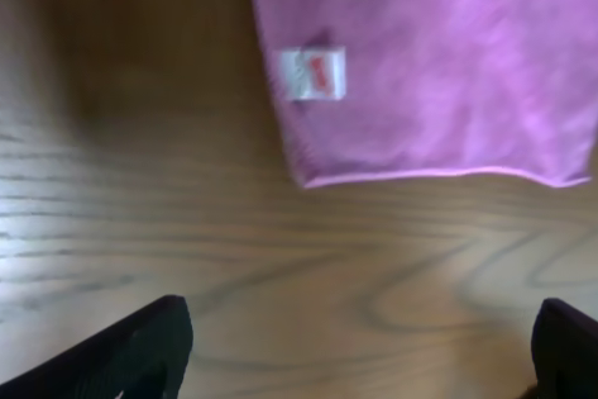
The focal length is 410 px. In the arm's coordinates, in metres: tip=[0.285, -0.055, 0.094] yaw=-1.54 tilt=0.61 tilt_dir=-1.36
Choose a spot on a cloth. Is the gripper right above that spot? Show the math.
Cloth: pixel (457, 60)
Where the gripper would land: (218, 181)
Gap right in the picture ~ 0.132 m
Gap up in the picture ~ 0.046 m
Picture right, in the arm's axes = (cos(yaw), sin(yaw)) = (cos(-1.54), sin(-1.54)) = (0.031, -1.000)
Picture up, in the arm's axes = (-sin(yaw), cos(yaw)) = (1.000, 0.031)
Move = gap right * picture right + gap up * picture up = 0.132 * (0.031, -1.000) + 0.046 * (1.000, 0.031) = (0.050, -0.131) m
New position = tip + move = (0.285, -0.055) + (0.050, -0.131) = (0.335, -0.186) m
Length of the move = sqrt(0.050**2 + (-0.131)**2) = 0.140 m
Lined up (within 0.02 m)? 0.140 >= 0.02, so no
